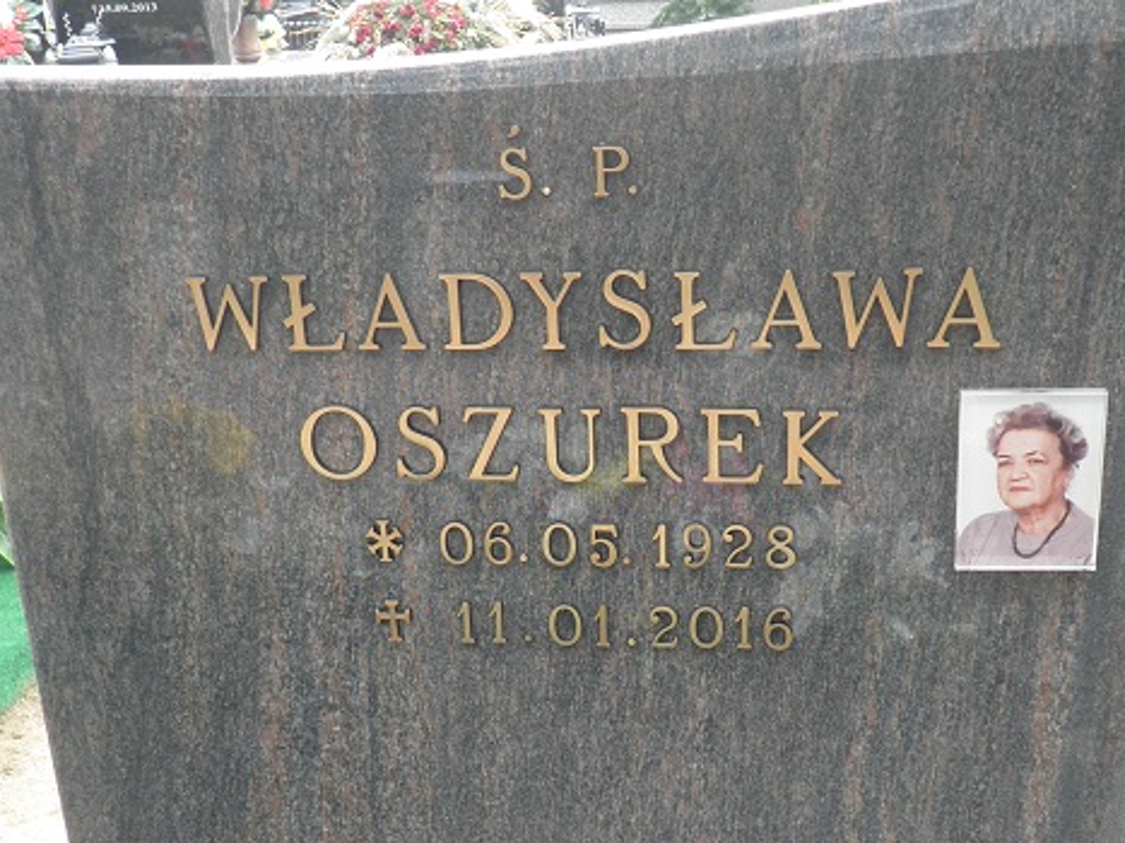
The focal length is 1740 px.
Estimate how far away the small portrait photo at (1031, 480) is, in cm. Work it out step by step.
Edges: (1031, 391), (1031, 570)
Real span ≈ 11.5 cm
Apparent span = 570 - 391 = 179 px
Distance from the camera = focal length × real span / apparent span = 1740 × 11.5 / 179 = 111.8 cm
